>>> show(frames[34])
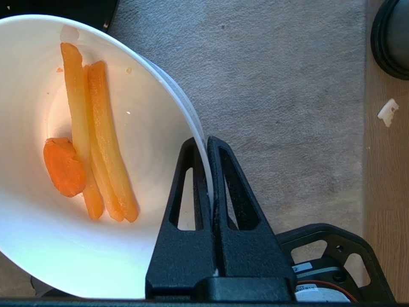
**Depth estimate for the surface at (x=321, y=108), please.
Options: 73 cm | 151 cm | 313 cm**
73 cm

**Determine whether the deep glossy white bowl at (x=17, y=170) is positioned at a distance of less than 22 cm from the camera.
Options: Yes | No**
Yes

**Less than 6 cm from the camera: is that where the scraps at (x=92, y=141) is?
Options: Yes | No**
No

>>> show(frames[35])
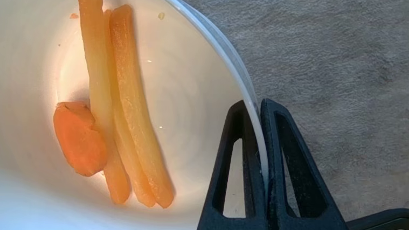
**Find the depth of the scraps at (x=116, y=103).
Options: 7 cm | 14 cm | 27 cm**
14 cm

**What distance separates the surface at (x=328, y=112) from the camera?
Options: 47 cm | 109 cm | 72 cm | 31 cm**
72 cm

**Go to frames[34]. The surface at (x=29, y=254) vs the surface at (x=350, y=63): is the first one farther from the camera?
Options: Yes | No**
No

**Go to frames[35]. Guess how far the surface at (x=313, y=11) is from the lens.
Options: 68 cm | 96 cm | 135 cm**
68 cm

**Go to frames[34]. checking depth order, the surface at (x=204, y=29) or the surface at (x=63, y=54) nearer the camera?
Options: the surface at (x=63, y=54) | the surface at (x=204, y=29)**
the surface at (x=63, y=54)

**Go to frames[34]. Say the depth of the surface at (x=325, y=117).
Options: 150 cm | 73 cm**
73 cm

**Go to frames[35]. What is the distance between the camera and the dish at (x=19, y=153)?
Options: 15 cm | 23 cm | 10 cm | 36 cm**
15 cm

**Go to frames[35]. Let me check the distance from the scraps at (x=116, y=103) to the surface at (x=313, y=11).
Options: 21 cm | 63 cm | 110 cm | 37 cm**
63 cm

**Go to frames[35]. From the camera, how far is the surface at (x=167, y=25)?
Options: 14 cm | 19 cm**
14 cm

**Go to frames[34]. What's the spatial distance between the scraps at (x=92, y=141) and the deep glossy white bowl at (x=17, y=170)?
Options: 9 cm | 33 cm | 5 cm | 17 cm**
5 cm

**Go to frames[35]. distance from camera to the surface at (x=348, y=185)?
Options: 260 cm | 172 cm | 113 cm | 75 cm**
75 cm

